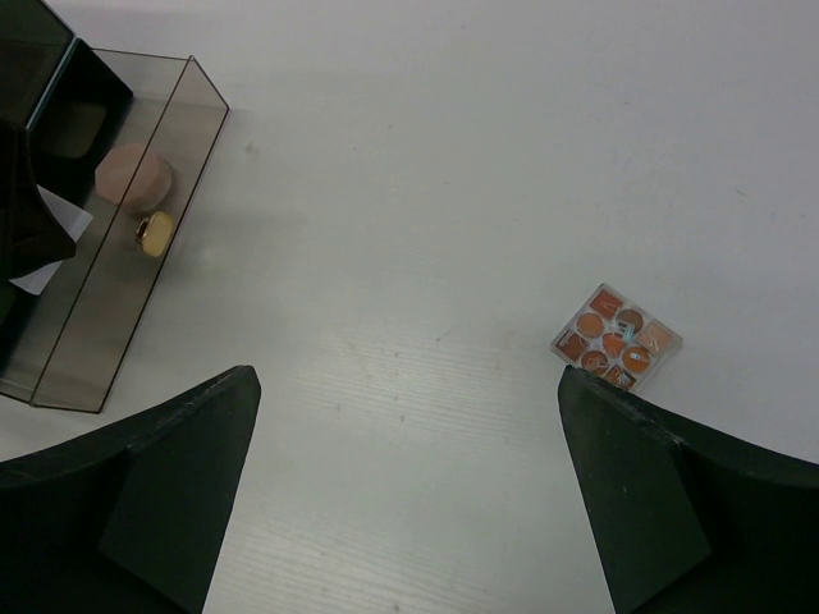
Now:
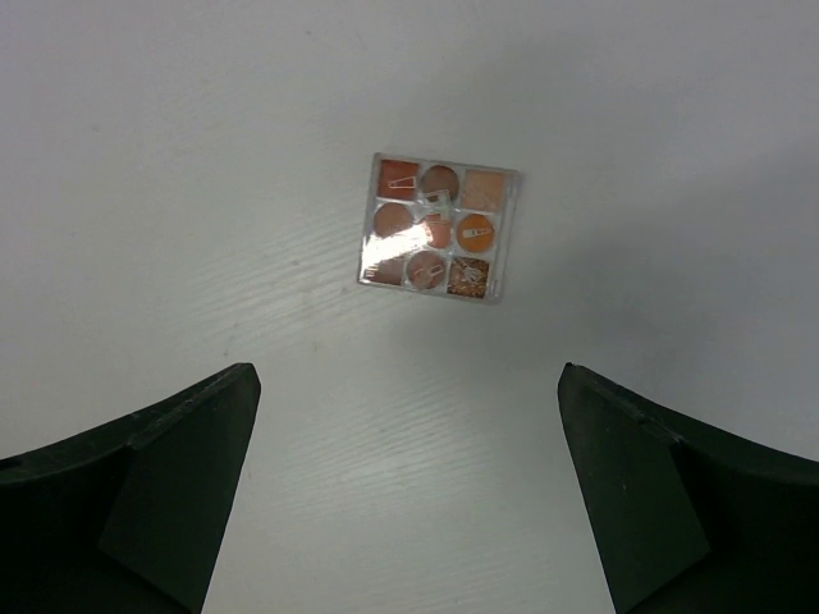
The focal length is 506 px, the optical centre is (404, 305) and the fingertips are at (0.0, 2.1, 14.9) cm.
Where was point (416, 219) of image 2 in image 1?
[606, 331]
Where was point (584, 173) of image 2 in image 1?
[722, 364]
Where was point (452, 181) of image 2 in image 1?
[639, 322]
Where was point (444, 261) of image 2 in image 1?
[609, 363]
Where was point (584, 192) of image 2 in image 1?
[716, 375]
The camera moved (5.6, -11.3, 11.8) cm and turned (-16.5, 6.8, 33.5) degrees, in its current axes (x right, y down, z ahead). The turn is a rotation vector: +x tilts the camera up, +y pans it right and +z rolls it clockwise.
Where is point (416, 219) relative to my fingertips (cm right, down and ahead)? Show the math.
Match in image 1: (606, 331)
Lens distortion: small
Without the rotation = (606, 331) rotated by (16.5, -6.8, -33.5) degrees = (490, 90)
Shift in y = 90 - 219 = -129 px
Pixels from centre = 90 - 305 = -215 px
Depth = (focal length × move down - pixels from centre × move ahead) / shift = (506 × (-11.3) - (-215) × 11.8) / (-129) = (-5717.8 - (-2537)) / (-129) = -3180.8 / (-129) = 24.7 cm
Right of the camera = (x - centre x) × depth / focal length = (416 - 404) × 24.7 / 506 = 0.6 cm
Down from the camera = (y - centre y) × depth / focal length = (219 - 305) × 24.7 / 506 = -4.2 cm
Offset = (right, down, depth) - fingertips = (0.6, -4.2, 24.7) - (0.0, 2.1, 14.9) = (0.6, -6.3, 9.8) cm
Would the fingertips close on that exact spot? no
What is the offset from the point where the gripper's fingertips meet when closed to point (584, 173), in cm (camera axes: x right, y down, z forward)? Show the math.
Match in image 1: (722, 364)
Lens distortion: small
Without the rotation = (722, 364) rotated by (16.5, -6.8, -33.5) degrees = (600, 57)
Shift in y = 57 - 173 = -116 px
Pixels from centre = 57 - 305 = -248 px
Depth = (focal length × move down - pixels from centre × move ahead) / shift = (506 × (-11.3) - (-248) × 11.8) / (-116) = (-5717.8 - (-2926.4)) / (-116) = -2791.4 / (-116) = 24.1 cm
Right of the camera = (x - centre x) × depth / focal length = (584 - 404) × 24.1 / 506 = 8.6 cm
Down from the camera = (y - centre y) × depth / focal length = (173 - 305) × 24.1 / 506 = -6.3 cm
Offset = (right, down, depth) - fingertips = (8.6, -6.3, 24.1) - (0.0, 2.1, 14.9) = (8.6, -8.4, 9.2) cm
Would the fingertips close on that exact spot? no
